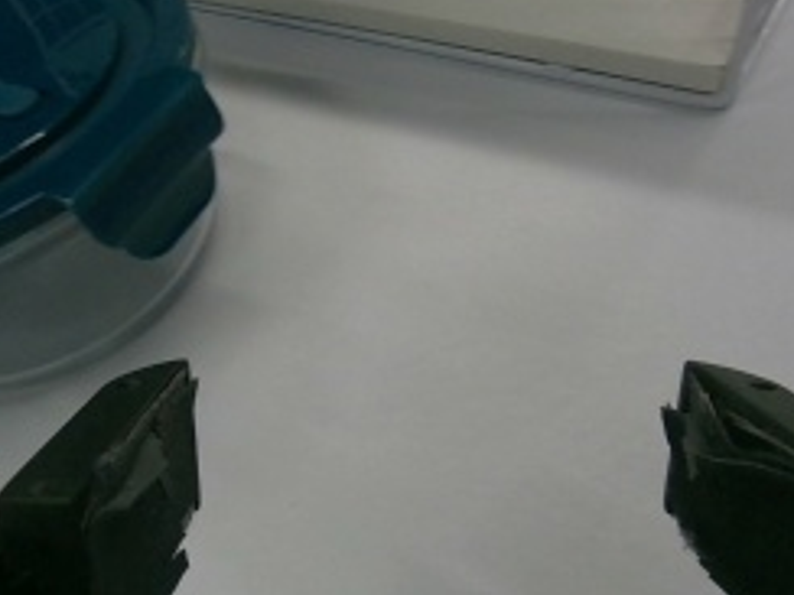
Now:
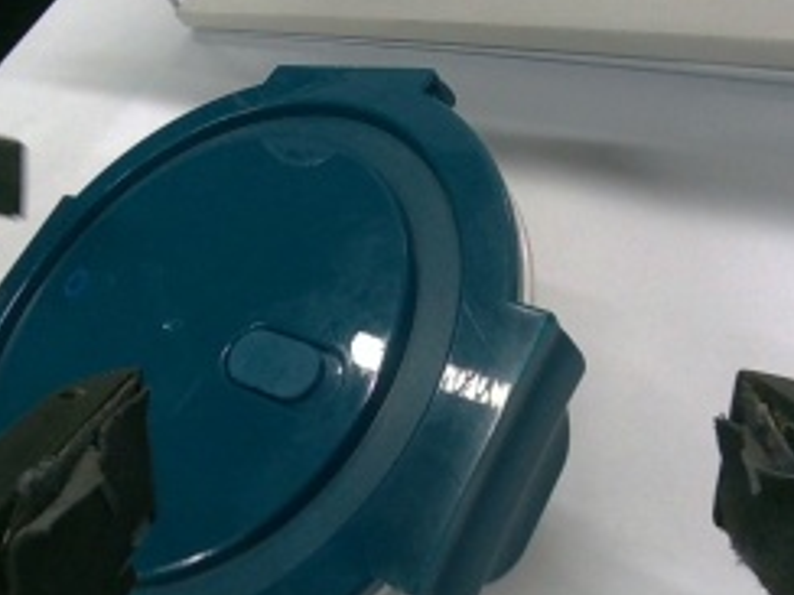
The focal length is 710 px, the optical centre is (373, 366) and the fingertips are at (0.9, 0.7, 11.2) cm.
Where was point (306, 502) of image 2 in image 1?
[1, 173]
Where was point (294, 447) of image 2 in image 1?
[3, 141]
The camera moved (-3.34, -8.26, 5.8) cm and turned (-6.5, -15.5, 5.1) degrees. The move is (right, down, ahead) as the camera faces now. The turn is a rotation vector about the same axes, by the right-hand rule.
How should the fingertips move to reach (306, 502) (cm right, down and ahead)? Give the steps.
Same point in image 1: (1, 173)
Lens distortion: small
Corrected for the turn = (1, 173) rotated by (6.5, 15.5, -5.1) degrees = (195, 131)
Disparity in y = 131 − 502 = -371 px
Pixels from centre = 131 − 366 = -235 px
Depth = (focal length × move down − pixels from centre × move ahead) / disparity = (710 × (-8.26) − (-235) × 5.8) / (-371) = (-5864.6 − (-1363)) / (-371) = -4501.6 / (-371) = 12.1 cm
Right of the camera = (x − centre x) × depth / focal length = (306 − 373) × 12.1 / 710 = -1.1 cm
Down from the camera = (y − centre y) × depth / focal length = (502 − 366) × 12.1 / 710 = 2.3 cm
From the fingertips = (right, down, depth) − fingertips = (-1.1, 2.3, 12.1) − (0.9, 0.7, 11.2) = (-2.0, 1.6, 0.9) cm
If I closed now, would that point be between the fingertips? no
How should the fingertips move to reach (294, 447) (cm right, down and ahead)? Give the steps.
Same point in image 1: (3, 141)
Lens distortion: small
Corrected for the turn = (3, 141) rotated by (6.5, 15.5, -5.1) degrees = (192, 100)
Disparity in y = 100 − 447 = -347 px
Pixels from centre = 100 − 366 = -266 px
Depth = (focal length × move down − pixels from centre × move ahead) / disparity = (710 × (-8.26) − (-266) × 5.8) / (-347) = (-5864.6 − (-1542.8)) / (-347) = -4321.8 / (-347) = 12.5 cm
Right of the camera = (x − centre x) × depth / focal length = (294 − 373) × 12.5 / 710 = -1.4 cm
Down from the camera = (y − centre y) × depth / focal length = (447 − 366) × 12.5 / 710 = 1.4 cm
From the fingertips = (right, down, depth) − fingertips = (-1.4, 1.4, 12.5) − (0.9, 0.7, 11.2) = (-2.3, 0.7, 1.3) cm
If I closed now, would that point be between the fingertips? maybe
